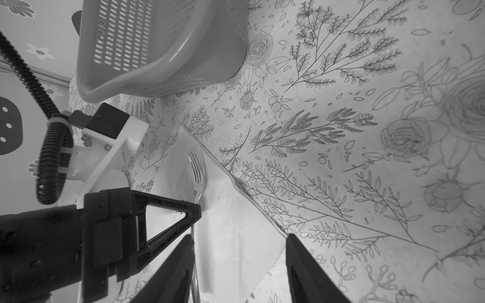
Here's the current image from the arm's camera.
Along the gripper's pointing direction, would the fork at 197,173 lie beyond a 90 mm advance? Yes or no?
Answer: Yes
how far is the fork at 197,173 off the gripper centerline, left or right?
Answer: 53 mm left
